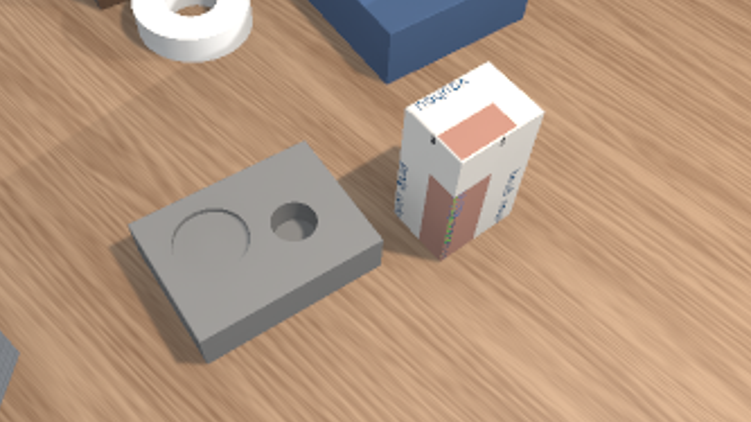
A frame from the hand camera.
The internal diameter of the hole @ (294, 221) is 2.4 centimeters.
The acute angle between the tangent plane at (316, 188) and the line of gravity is 90°.
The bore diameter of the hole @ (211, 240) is 3.8 centimeters.
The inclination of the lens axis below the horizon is 56°.
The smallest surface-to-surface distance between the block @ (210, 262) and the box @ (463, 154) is 2.5 centimeters.
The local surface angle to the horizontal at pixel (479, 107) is 0°.
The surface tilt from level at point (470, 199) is 90°.
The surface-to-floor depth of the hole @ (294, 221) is 1.7 centimeters.
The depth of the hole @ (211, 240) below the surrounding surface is 0.3 centimeters.
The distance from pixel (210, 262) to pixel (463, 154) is 13.6 centimeters.
